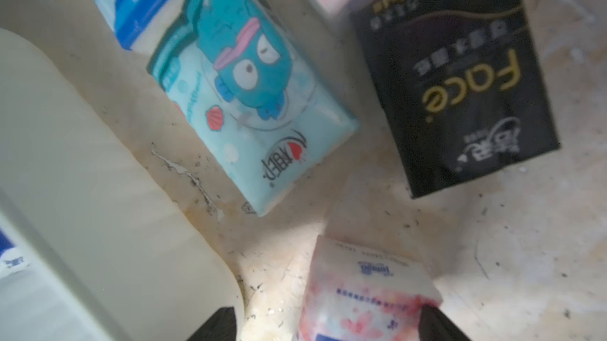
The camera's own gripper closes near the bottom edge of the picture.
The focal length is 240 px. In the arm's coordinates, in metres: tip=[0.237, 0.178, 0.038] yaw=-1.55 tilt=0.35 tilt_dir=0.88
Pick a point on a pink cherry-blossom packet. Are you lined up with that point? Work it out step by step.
Pink cherry-blossom packet: at (360, 309)
Going straight down, the gripper lands at: (319, 322)
Gap right in the image ≈ 0.016 m
Gap up in the image ≈ 0.014 m
Image right, in the arm's axes = (cos(yaw), sin(yaw)) = (cos(-1.55), sin(-1.55)) = (0.021, -1.000)
Image up, in the arm's axes = (-sin(yaw), cos(yaw)) = (1.000, 0.021)
Move = gap right × image right + gap up × image up = 0.016 × (0.021, -1.000) + 0.014 × (1.000, 0.021) = (0.014, -0.016) m
New position = tip + move = (0.237, 0.178) + (0.014, -0.016) = (0.251, 0.162) m
Distance to move = √(0.014² + (-0.016)²) = 0.021 m
Lined up (within 0.02 m)? 0.021 ≥ 0.02, so no
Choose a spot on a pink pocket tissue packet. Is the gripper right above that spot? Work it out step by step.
Pink pocket tissue packet: at (353, 330)
Going straight down, the gripper lands at: (319, 322)
Gap right in the image ≈ 0.014 m
Gap up in the image ≈ 0.007 m (measured parallel to the ground, though from here the point appears below the landing spot)
Image right, in the arm's axes = (cos(yaw), sin(yaw)) = (cos(-1.55), sin(-1.55)) = (0.021, -1.000)
Image up, in the arm's axes = (-sin(yaw), cos(yaw)) = (1.000, 0.021)
Move = gap right × image right + gap up × image up = 0.014 × (0.021, -1.000) + 0.007 × (1.000, 0.021) = (0.007, -0.014) m
New position = tip + move = (0.237, 0.178) + (0.007, -0.014) = (0.244, 0.164) m
Distance to move = √(0.007² + (-0.014)²) = 0.016 m
Lined up (within 0.02 m)? 0.016 < 0.02, so yes
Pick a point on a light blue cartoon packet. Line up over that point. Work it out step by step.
Light blue cartoon packet: at (251, 102)
Going straight down, the gripper lands at: (319, 322)
Gap right in the image ≈ -0.025 m
Gap up in the image ≈ 0.079 m
Image right, in the arm's axes = (cos(yaw), sin(yaw)) = (cos(-1.55), sin(-1.55)) = (0.021, -1.000)
Image up, in the arm's axes = (-sin(yaw), cos(yaw)) = (1.000, 0.021)
Move = gap right × image right + gap up × image up = -0.025 × (0.021, -1.000) + 0.079 × (1.000, 0.021) = (0.078, 0.027) m
New position = tip + move = (0.237, 0.178) + (0.078, 0.027) = (0.315, 0.205) m
Distance to move = √(0.078² + 0.027²) = 0.083 m
Lined up before moving (within 0.02 m)? 0.083 ≥ 0.02, so no
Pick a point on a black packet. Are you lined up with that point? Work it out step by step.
Black packet: at (459, 91)
Going straight down, the gripper lands at: (319, 322)
Gap right in the image ≈ 0.041 m
Gap up in the image ≈ 0.081 m
Image right, in the arm's axes = (cos(yaw), sin(yaw)) = (cos(-1.55), sin(-1.55)) = (0.021, -1.000)
Image up, in the arm's axes = (-sin(yaw), cos(yaw)) = (1.000, 0.021)
Move = gap right × image right + gap up × image up = 0.041 × (0.021, -1.000) + 0.081 × (1.000, 0.021) = (0.082, -0.039) m
New position = tip + move = (0.237, 0.178) + (0.082, -0.039) = (0.319, 0.139) m
Distance to move = √(0.082² + (-0.039)²) = 0.091 m
Lined up (within 0.02 m)? 0.091 ≥ 0.02, so no
